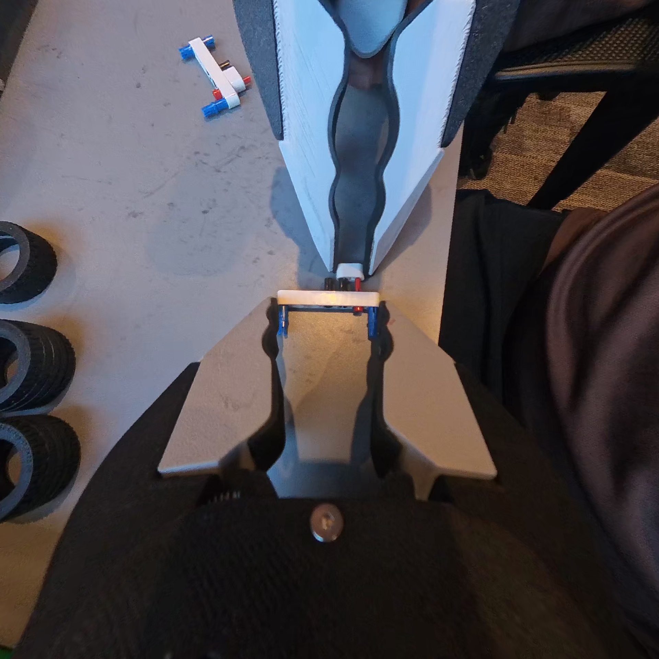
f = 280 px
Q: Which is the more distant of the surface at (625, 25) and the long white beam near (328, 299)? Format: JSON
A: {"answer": "surface at (625, 25)"}
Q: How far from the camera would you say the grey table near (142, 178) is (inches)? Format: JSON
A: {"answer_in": 6.6}
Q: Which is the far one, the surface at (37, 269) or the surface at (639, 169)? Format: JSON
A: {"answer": "surface at (639, 169)"}
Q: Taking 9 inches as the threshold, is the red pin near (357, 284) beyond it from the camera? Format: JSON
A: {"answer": false}
